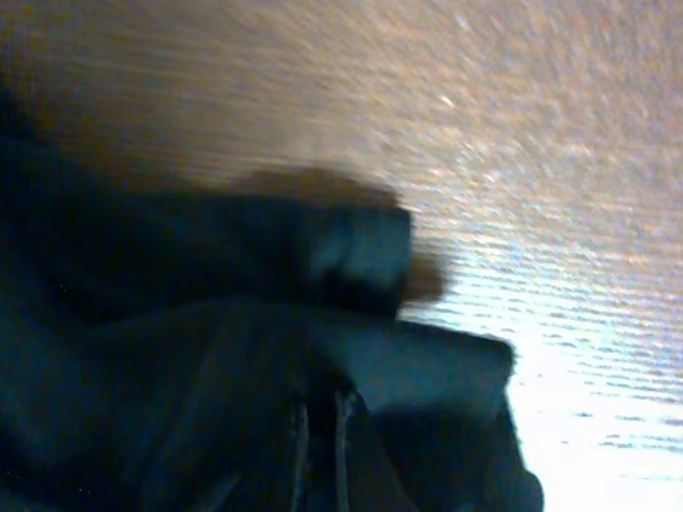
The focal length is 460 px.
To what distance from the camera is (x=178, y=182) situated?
11.3cm

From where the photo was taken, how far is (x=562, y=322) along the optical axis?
13.2cm

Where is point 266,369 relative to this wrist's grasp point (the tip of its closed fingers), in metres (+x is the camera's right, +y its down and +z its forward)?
(-0.011, -0.006, 0.022)

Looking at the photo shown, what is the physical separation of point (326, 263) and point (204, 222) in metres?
0.032

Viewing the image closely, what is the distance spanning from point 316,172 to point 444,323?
0.176ft

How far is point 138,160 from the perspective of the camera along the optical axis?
111 mm

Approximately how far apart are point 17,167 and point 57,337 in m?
0.043

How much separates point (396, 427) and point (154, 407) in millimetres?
64

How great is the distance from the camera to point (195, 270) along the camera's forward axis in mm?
114

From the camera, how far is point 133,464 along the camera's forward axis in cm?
11.8

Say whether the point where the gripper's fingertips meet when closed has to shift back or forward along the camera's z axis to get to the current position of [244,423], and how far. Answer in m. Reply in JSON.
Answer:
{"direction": "forward", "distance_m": 0.023}

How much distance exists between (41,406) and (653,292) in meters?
0.166

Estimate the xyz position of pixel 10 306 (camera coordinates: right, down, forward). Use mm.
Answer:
(-81, 12, 106)

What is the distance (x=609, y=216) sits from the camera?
0.127 m

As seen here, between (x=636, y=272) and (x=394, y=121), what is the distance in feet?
0.257

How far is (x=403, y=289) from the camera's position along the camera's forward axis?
12.3 cm

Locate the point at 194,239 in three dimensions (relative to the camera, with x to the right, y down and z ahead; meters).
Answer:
(-0.037, -0.004, 0.112)

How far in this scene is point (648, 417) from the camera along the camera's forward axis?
141mm

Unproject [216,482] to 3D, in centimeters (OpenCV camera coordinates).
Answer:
(-3.3, 6.0, 12.0)

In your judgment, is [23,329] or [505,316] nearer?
[23,329]

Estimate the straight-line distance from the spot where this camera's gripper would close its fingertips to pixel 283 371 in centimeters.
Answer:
2.3

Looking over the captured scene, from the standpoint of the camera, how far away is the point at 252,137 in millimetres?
113

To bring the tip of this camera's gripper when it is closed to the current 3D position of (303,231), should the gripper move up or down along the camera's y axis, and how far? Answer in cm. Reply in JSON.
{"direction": "up", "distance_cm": 4.1}
